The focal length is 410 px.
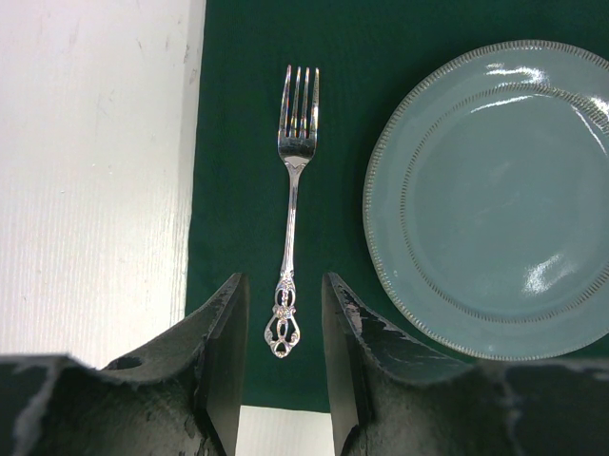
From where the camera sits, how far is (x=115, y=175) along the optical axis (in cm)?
29.0

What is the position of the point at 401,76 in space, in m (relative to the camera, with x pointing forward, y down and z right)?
(0.291, -0.107, 0.068)

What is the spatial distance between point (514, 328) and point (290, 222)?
0.587 feet

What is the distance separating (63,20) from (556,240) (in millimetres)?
383

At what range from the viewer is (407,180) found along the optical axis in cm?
28.9

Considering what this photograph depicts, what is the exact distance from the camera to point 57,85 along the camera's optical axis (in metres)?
0.283

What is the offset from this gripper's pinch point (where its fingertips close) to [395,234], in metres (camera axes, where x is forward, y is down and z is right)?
(0.142, -0.015, 0.071)

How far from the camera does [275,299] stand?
0.300 m

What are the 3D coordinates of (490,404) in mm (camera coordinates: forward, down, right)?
(33, 14, 15)

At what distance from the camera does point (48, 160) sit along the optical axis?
0.287 metres

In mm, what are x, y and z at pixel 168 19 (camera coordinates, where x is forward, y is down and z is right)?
(284, -146, -95)

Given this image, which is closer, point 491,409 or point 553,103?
point 491,409

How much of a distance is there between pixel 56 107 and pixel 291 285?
0.210 meters

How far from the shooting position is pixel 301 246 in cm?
29.8

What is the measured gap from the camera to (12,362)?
0.033 m

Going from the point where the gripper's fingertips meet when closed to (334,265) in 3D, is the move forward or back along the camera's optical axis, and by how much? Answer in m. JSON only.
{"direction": "forward", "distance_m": 0.151}

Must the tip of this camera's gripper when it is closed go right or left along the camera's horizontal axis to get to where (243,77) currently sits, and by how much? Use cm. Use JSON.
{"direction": "left", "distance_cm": 3.6}

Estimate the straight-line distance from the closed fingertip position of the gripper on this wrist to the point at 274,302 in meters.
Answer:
0.156

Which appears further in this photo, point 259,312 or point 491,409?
point 259,312

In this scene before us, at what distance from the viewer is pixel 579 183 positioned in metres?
0.297

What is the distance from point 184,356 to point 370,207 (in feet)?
0.733

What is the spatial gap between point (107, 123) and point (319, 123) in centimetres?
15.1

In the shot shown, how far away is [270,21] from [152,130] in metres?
0.113

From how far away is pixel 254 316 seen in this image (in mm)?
301
